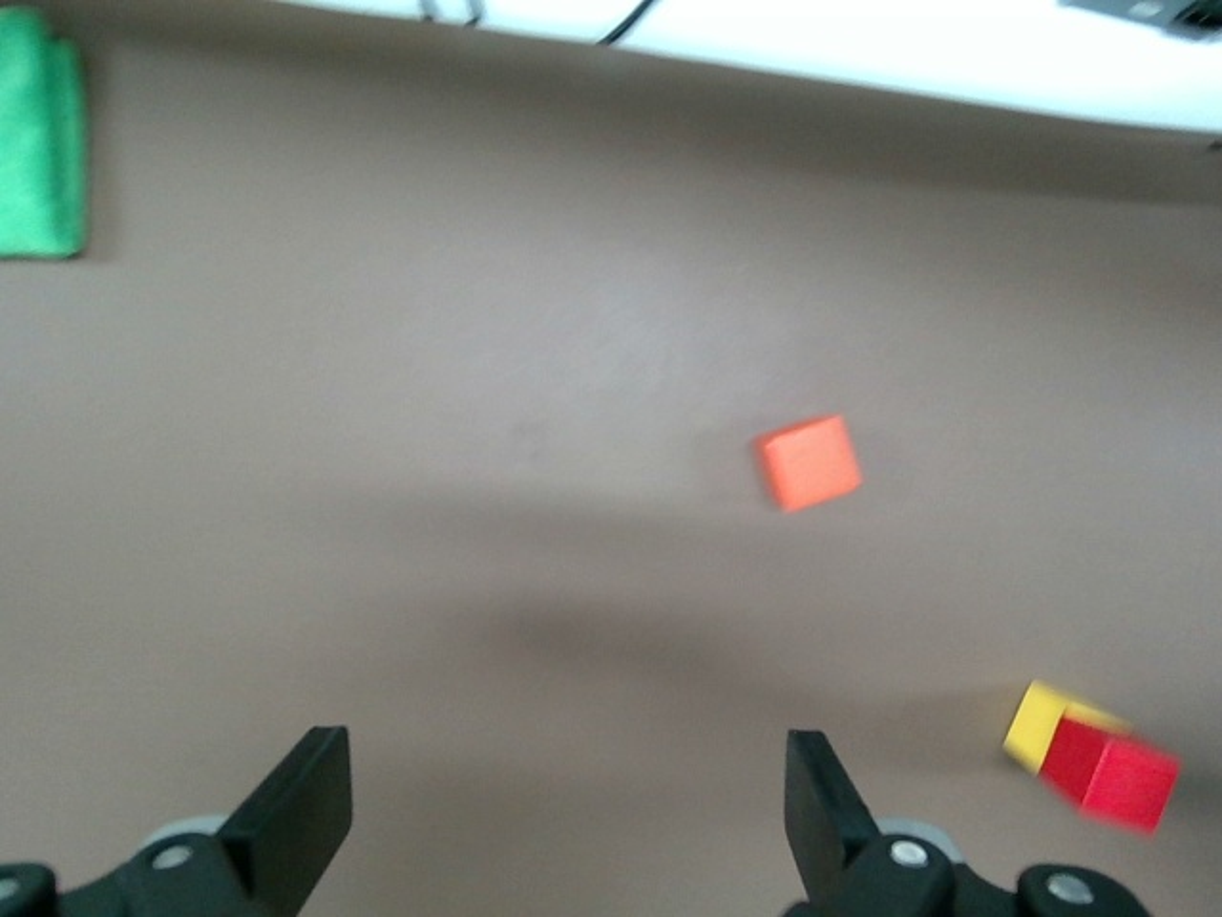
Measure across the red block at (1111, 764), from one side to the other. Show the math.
True span: about 5.5 cm
Edges: (1092, 817), (1122, 736)
Apparent span = sqrt((1122 - 1092)^2 + (817 - 736)^2) = 86 px
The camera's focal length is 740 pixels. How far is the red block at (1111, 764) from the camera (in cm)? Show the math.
Depth = focal length * true span / apparent span = 740 * 5.5 / 86 = 47.3 cm
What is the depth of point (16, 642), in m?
0.54
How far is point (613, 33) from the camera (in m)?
0.51
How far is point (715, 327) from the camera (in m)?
0.53
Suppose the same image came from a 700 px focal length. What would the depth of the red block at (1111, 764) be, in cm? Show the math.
Depth = focal length * true span / apparent span = 700 * 5.5 / 86 = 44.8 cm
